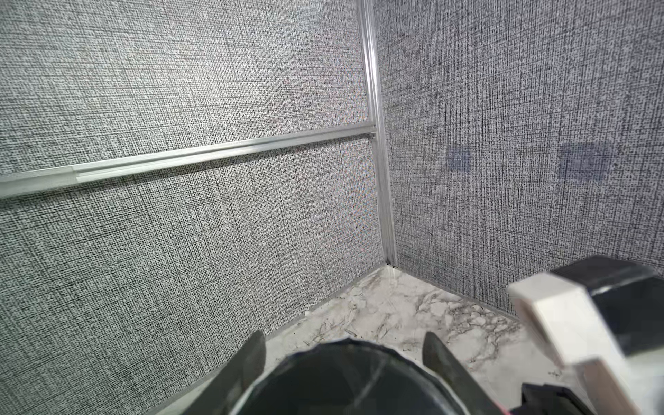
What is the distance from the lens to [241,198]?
0.58 m

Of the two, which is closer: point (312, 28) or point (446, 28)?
point (446, 28)

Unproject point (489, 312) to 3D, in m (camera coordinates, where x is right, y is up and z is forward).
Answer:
(0.370, -0.231, 0.568)

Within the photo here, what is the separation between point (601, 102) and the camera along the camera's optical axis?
1.294ft

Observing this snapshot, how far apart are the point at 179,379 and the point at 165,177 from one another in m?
0.44

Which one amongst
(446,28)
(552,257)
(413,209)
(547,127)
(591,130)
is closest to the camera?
(591,130)

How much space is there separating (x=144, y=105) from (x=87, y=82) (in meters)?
0.08

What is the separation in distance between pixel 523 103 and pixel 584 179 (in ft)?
0.58

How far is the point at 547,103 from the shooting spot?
0.45 meters

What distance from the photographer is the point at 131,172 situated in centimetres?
42.0

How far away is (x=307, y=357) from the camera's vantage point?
80 millimetres

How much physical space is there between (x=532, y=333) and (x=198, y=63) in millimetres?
642

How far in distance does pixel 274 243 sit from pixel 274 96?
366 millimetres

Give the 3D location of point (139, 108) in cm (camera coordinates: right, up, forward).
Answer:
(-38.1, 18.4, 44.2)

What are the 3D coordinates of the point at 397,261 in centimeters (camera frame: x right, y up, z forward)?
(22.4, -18.1, 89.3)

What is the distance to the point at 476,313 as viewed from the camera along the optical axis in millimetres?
571

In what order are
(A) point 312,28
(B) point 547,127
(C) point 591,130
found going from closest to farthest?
(C) point 591,130 < (B) point 547,127 < (A) point 312,28

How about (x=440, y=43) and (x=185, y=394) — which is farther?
(x=440, y=43)

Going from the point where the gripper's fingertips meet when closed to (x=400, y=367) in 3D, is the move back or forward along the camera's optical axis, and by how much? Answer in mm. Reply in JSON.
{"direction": "back", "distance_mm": 24}

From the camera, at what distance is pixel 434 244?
29.05 inches

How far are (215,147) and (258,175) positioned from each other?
120mm

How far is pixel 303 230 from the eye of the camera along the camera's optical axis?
698 mm

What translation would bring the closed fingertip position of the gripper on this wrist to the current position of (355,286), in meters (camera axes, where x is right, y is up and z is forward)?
(0.053, -0.179, 0.659)

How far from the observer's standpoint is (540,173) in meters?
0.48

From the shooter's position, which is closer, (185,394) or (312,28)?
(185,394)

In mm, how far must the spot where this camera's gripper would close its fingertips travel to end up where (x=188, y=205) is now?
542

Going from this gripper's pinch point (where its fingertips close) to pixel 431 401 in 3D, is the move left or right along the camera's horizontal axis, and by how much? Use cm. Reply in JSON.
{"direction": "right", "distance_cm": 2.6}
